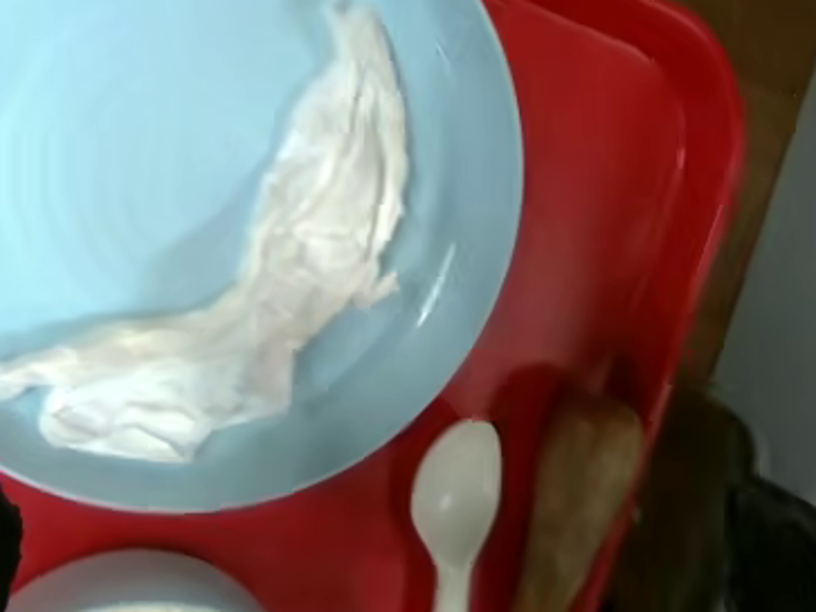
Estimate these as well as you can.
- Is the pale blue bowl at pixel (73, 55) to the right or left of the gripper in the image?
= left
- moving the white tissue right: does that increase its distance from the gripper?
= no
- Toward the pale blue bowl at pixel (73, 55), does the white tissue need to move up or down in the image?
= up
